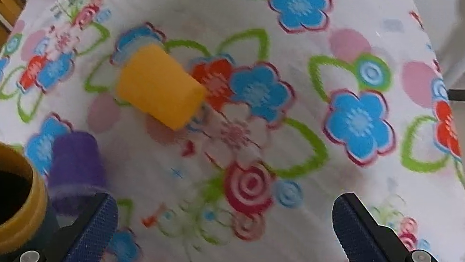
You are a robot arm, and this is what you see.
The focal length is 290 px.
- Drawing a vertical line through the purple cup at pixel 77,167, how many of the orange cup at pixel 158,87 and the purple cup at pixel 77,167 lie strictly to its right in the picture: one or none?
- one
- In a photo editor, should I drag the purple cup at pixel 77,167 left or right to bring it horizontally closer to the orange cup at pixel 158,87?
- right
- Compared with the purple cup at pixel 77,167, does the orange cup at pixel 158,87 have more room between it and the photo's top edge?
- no
